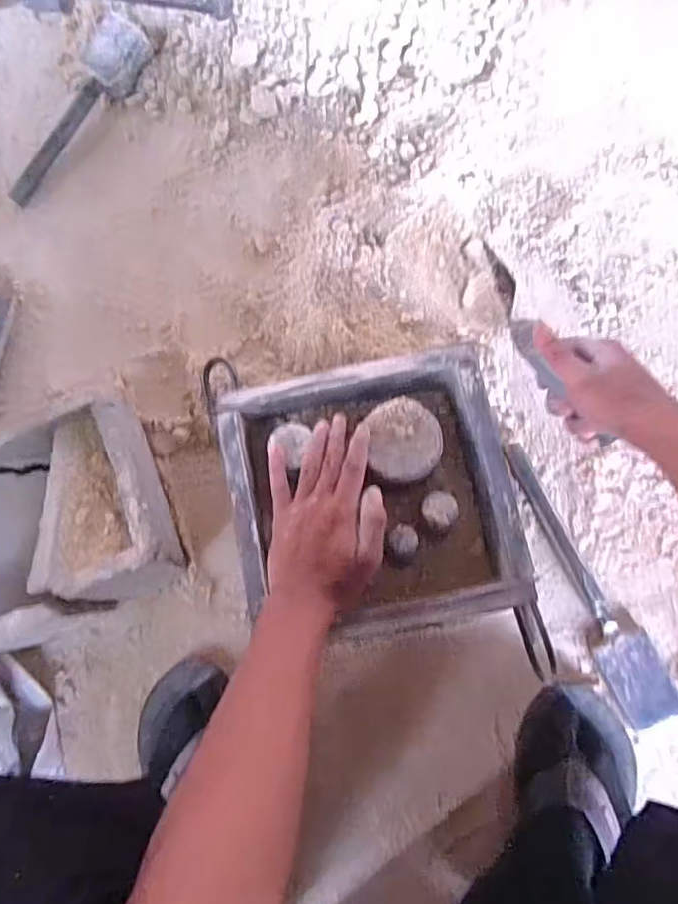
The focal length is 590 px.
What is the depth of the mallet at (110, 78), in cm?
74.4
